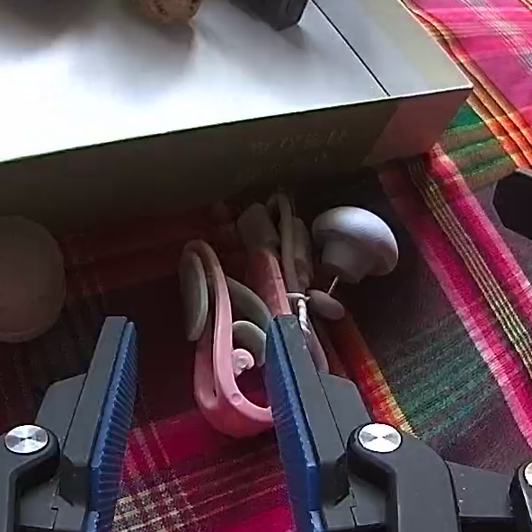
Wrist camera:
(1) Suppose the white mushroom-shaped knob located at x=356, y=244 gets nudged to the left in the picture; would it end up more centred?
Solution: yes
(2) A robot computes the horizontal offset from the white mushroom-shaped knob to the pale round puck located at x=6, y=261 in image pixels, with x increasing rightward. Is that offset positive or negative?
Solution: negative
(3) Imagine arms parked at each side of the frame. Which arm, left or right, would need to stretch more to reach the pale round puck?
Solution: right
